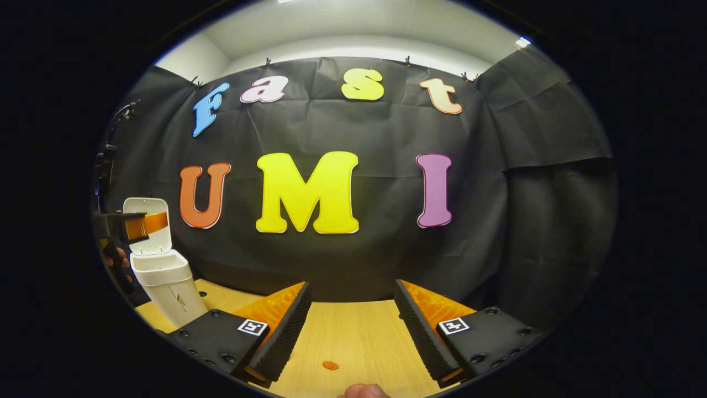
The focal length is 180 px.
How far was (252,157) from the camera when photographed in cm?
54.7

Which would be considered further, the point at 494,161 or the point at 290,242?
the point at 494,161

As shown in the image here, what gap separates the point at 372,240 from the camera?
0.58 m

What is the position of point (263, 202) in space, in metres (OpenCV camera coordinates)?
(-0.307, -0.006, 0.541)

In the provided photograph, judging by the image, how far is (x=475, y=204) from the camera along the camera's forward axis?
63.3 centimetres

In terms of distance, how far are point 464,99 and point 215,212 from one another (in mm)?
1318

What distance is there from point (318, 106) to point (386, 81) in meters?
0.37

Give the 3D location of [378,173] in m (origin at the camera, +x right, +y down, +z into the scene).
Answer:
(0.080, -0.117, 0.588)

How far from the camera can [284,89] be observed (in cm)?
57.7

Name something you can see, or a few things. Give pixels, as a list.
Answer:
- small orange fragment [330,365]

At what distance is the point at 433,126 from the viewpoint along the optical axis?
635 millimetres

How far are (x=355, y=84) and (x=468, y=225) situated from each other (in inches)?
33.32

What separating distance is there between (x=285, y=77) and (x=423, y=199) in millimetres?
872

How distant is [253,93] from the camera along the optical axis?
55.5 centimetres

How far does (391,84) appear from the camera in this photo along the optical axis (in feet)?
2.10

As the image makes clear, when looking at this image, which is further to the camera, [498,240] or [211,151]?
[498,240]

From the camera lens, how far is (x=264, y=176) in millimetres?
545
